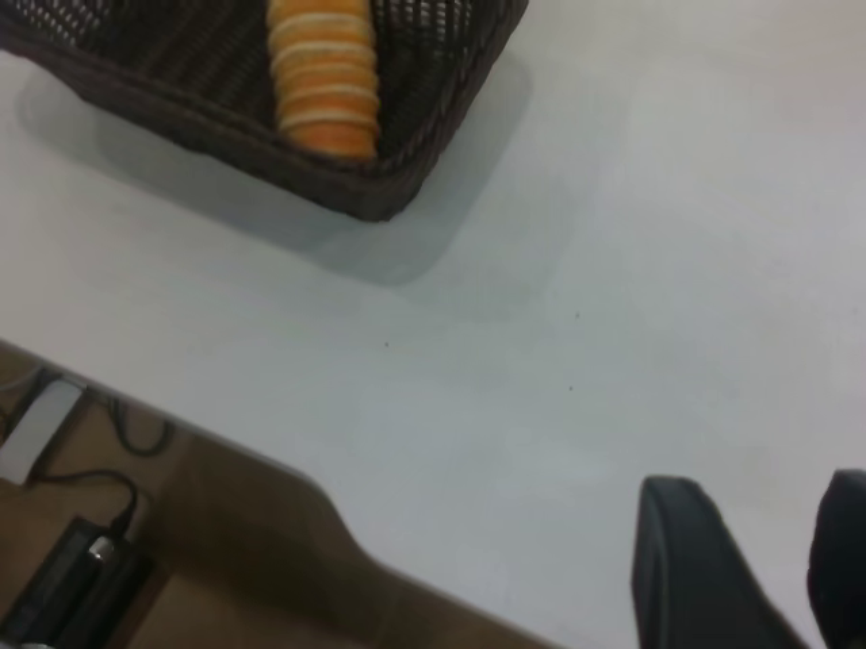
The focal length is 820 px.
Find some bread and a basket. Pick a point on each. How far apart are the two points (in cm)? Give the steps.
Bread: at (324, 76), depth: about 47.1 cm
Basket: at (406, 176), depth: about 40.7 cm
Gap across the image: about 8.4 cm
Depth gap = 47.1 - 40.7 = 6.4 cm
Distance = sqrt(gap across the image^2 + depth gap^2) = sqrt(8.4^2 + 6.4^2) = 10.6 cm
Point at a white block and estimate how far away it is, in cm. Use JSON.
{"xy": [38, 421], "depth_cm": 137.4}
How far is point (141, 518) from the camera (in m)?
1.317
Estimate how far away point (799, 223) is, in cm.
49.7
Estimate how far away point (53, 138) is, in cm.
52.3
